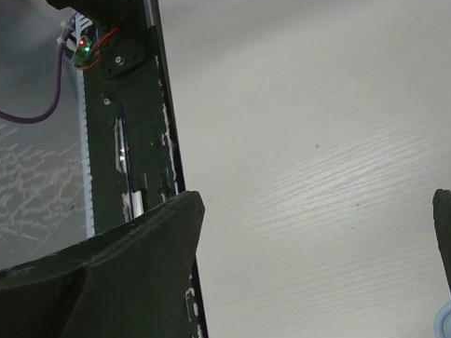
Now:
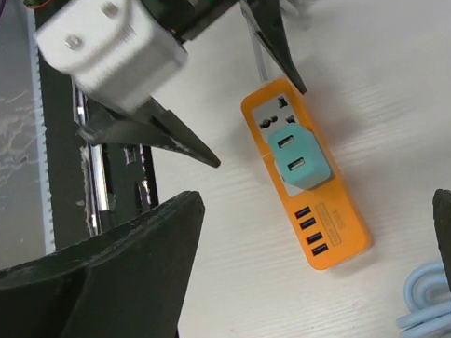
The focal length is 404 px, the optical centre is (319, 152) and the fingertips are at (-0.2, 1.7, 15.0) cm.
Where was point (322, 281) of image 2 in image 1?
[353, 319]
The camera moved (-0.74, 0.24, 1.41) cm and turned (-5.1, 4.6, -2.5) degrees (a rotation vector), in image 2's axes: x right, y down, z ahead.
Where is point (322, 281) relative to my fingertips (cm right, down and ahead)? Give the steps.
Match in image 1: (353, 319)
Lens distortion: small
With the camera's turn undone = (353, 319) rotated by (5.1, -4.6, 2.5) degrees = (314, 278)
Parallax in x = 314 − 322 = -8 px, too small to triangulate
Depth ≈ 32.9 cm
Right of the camera = (x − centre x) × depth / focal length = (322 − 319) × 32.9 / 404 = 0.2 cm
Down from the camera = (y − centre y) × depth / focal length = (281 − 152) × 32.9 / 404 = 10.5 cm
From the fingertips = (right, down, depth) − fingertips = (0.2, 10.5, 32.9) − (-0.2, 1.7, 15.0) = (0.4, 8.8, 17.9) cm
Between the fingers? no
